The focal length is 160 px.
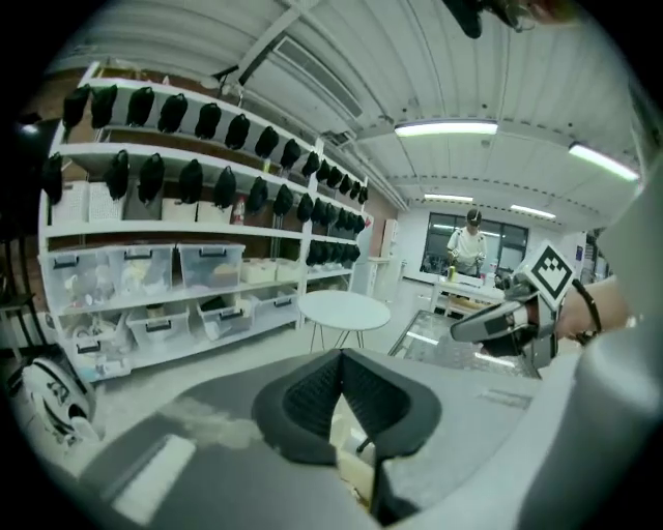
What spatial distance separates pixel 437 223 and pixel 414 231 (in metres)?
0.841

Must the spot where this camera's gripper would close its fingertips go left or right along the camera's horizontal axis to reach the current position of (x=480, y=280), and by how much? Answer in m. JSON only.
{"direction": "right", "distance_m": 1.330}

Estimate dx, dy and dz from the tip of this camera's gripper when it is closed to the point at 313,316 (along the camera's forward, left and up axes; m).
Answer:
(0.555, 0.110, -0.138)

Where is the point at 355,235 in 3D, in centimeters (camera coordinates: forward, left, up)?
(224.9, -28.2, 54.5)

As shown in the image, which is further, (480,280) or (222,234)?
(222,234)

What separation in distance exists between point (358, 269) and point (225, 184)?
214.0 cm

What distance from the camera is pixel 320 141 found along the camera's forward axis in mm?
1294

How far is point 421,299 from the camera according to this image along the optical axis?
3.247 m

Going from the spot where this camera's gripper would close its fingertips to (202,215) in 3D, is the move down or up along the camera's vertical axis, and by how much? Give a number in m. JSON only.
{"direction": "up", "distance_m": 0.440}

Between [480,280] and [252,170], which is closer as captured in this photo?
[252,170]

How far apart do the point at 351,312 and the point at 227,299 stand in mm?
1111

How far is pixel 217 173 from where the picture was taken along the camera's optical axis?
0.861 m

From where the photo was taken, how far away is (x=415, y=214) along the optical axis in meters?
4.815

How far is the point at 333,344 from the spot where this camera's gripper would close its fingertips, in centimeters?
155.3

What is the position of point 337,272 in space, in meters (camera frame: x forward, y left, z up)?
(2.057, -0.008, -0.004)

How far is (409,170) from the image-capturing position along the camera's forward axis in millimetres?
3029

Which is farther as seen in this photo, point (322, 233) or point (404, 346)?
point (322, 233)

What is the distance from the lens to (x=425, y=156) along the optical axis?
2.357m

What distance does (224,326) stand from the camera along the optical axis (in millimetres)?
987

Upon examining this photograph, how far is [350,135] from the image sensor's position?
6.189 feet

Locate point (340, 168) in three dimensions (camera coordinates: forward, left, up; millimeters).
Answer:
(1615, -42, 1213)

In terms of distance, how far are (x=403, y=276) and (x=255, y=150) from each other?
5408 mm

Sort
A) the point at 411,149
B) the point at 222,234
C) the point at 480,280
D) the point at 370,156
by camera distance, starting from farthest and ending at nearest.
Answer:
the point at 370,156, the point at 411,149, the point at 222,234, the point at 480,280

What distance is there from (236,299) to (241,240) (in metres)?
0.760

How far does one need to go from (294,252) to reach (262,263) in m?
0.563

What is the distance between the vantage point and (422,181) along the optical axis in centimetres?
317.9

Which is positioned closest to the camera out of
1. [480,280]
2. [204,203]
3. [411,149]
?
[204,203]
